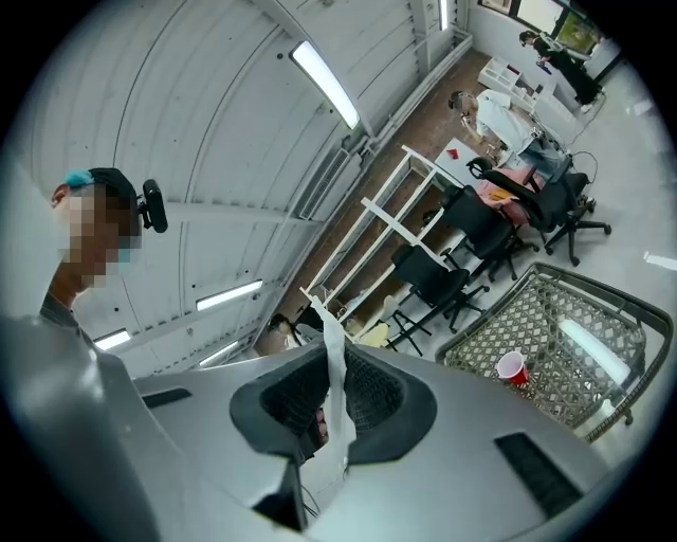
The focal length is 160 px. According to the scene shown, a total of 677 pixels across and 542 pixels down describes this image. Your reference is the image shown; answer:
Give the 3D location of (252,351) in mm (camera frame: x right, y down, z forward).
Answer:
(-3131, 3087, 4960)

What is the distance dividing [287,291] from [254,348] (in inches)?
126.78

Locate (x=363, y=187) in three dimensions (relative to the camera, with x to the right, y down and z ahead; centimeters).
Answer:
(44.7, -143.6, 270.6)

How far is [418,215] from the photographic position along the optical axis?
7.844 feet

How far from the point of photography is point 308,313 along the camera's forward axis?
3.26 m

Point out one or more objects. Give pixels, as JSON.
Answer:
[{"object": "cup", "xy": [511, 371]}, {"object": "bench", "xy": [603, 288]}, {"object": "thin white straw", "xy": [332, 371]}]

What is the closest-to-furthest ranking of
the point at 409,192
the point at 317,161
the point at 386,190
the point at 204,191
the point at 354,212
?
1. the point at 204,191
2. the point at 317,161
3. the point at 386,190
4. the point at 409,192
5. the point at 354,212

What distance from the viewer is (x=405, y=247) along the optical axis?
76.76 inches

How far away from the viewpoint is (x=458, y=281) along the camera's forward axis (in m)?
1.37

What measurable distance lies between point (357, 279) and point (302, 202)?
172.2 centimetres

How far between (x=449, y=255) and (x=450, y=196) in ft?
2.40

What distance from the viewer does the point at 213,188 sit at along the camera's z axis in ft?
4.16

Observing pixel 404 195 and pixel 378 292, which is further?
pixel 378 292

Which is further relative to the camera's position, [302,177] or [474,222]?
[302,177]

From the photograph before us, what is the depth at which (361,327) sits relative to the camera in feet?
8.70

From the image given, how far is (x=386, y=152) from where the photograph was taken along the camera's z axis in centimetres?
239.9

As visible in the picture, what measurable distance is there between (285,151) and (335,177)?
881mm

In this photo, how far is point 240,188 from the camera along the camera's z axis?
1.53 m
